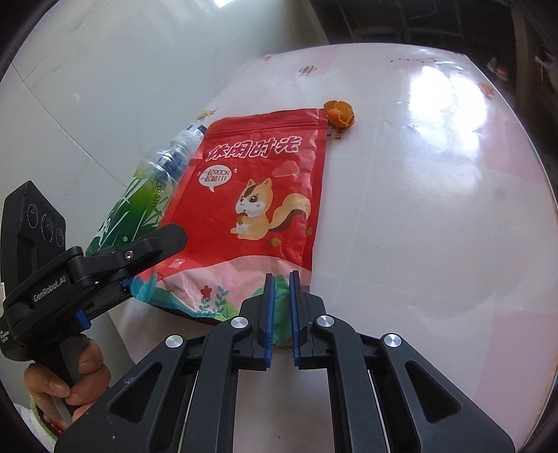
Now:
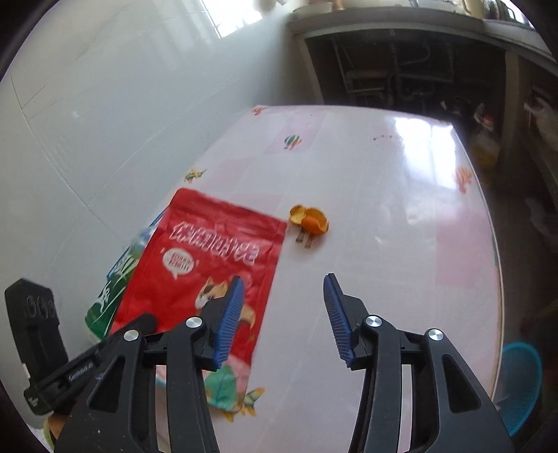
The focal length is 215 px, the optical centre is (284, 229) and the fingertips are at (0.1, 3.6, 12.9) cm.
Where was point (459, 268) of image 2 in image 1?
[504, 155]
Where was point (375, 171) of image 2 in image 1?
[398, 80]
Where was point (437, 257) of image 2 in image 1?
[480, 143]
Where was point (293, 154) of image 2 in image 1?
[309, 78]
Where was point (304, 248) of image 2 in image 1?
[335, 139]
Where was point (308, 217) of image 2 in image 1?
[337, 110]
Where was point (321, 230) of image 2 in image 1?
[346, 124]
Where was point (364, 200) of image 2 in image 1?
[390, 101]
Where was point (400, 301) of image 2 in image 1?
[454, 180]
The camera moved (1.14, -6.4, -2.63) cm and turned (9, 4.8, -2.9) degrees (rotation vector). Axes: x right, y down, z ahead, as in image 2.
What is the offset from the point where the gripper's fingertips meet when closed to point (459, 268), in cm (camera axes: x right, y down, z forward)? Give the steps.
In image 1: (504, 155)
Lens distortion: too large to triangulate
Depth by eye ≈ 13.6 cm
Right of the camera ≈ 14.9 cm
Down from the camera ≈ 3.3 cm
From the fingertips = (right, down, depth) − fingertips = (14.9, 3.3, 13.6) − (0.1, 3.6, 12.9) = (14.8, -0.3, 0.7) cm
If I closed now, would that point be between the fingertips? no
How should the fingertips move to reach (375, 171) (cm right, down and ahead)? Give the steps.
In image 1: (398, 80)
Lens distortion: too large to triangulate
Depth by eye ≈ 24.3 cm
Right of the camera ≈ 11.2 cm
Down from the camera ≈ -7.2 cm
From the fingertips = (right, down, depth) − fingertips = (11.2, -7.2, 24.3) − (0.1, 3.6, 12.9) = (11.1, -10.8, 11.4) cm
If I closed now, would that point be between the fingertips? no
